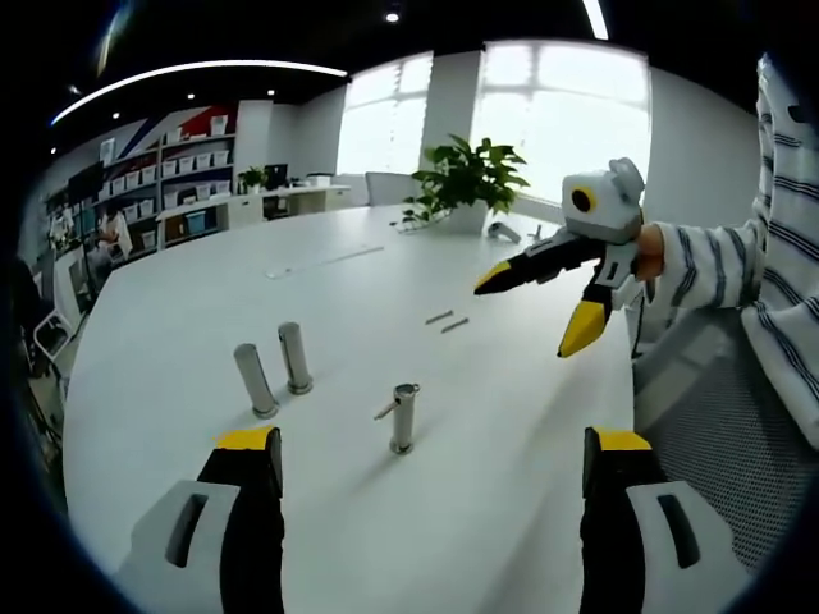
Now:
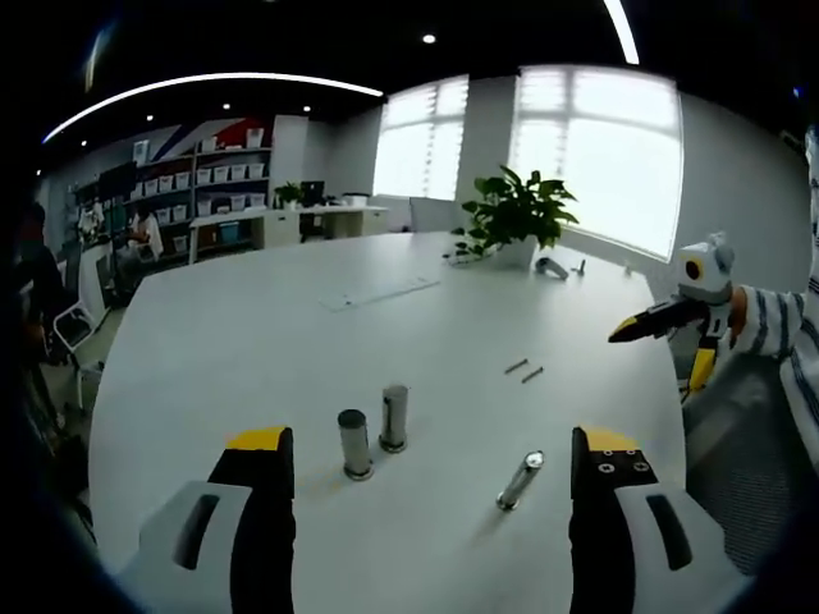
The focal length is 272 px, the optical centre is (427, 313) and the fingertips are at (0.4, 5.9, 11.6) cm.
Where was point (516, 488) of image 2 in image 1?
[401, 427]
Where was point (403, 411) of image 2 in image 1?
[300, 349]
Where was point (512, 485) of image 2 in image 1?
[396, 424]
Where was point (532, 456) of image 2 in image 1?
[404, 387]
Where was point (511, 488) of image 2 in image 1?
[397, 427]
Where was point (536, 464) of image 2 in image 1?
[407, 396]
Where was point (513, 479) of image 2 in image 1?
[393, 414]
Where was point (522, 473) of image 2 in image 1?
[396, 407]
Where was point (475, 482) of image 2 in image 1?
[372, 425]
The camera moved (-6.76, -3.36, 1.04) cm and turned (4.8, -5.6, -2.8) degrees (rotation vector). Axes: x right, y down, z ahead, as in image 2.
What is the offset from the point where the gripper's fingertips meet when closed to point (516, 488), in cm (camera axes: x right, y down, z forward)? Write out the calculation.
Same point in image 1: (401, 427)
Lens distortion: too large to triangulate
Estimated depth ≈ 15.3 cm
Right of the camera ≈ 6.2 cm
Down from the camera ≈ 12.1 cm
From the fingertips = (right, down, depth) − fingertips = (6.2, 12.1, 15.3) − (0.4, 5.9, 11.6) = (5.8, 6.2, 3.7) cm
Would the fingertips close on that exact spot? no
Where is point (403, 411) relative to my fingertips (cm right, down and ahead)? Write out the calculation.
Same point in image 1: (300, 349)
Lens distortion: too large to triangulate
Estimated depth ≈ 19.8 cm
Right of the camera ≈ -1.8 cm
Down from the camera ≈ 7.5 cm
From the fingertips = (right, down, depth) − fingertips = (-1.8, 7.5, 19.8) − (0.4, 5.9, 11.6) = (-2.2, 1.6, 8.2) cm
Would the fingertips close on that exact spot? no
